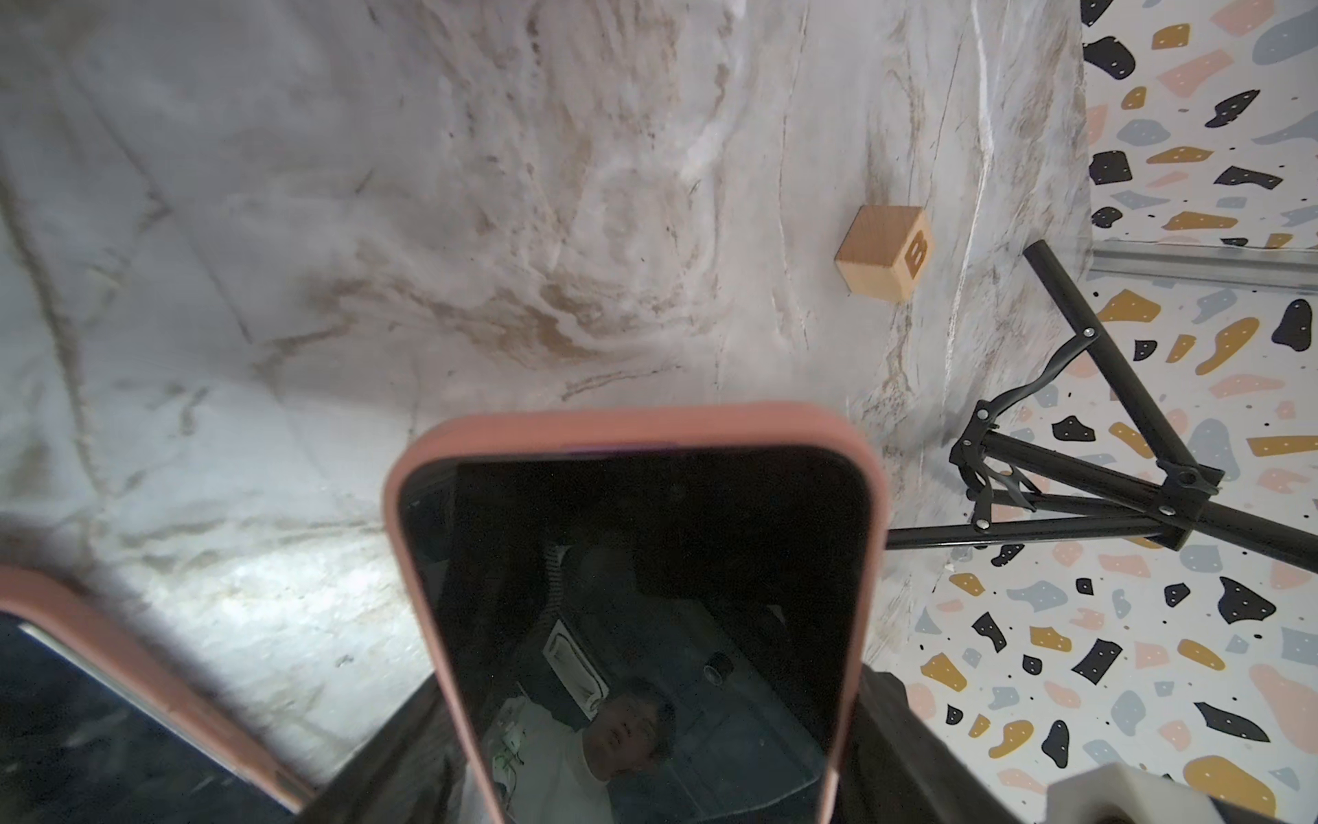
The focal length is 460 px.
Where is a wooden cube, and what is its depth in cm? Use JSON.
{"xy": [885, 250], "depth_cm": 21.1}
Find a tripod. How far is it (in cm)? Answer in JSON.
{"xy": [1137, 507], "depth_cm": 34.1}
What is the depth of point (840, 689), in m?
0.08
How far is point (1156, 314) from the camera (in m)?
0.55
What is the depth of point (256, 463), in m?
0.11
